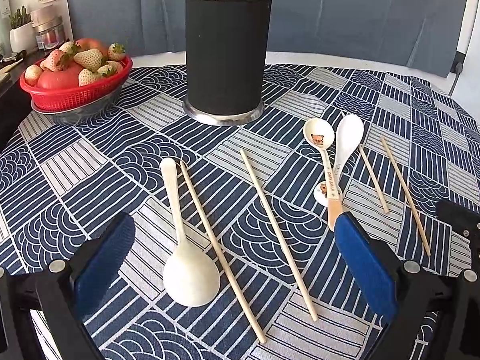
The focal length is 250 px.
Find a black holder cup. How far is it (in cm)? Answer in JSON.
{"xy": [226, 24], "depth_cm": 24.3}
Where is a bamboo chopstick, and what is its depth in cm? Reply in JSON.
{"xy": [257, 328], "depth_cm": 13.4}
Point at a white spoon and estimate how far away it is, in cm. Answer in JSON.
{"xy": [190, 276], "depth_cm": 15.2}
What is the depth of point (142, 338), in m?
0.123
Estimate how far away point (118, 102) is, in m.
0.351
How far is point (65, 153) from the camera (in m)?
0.258
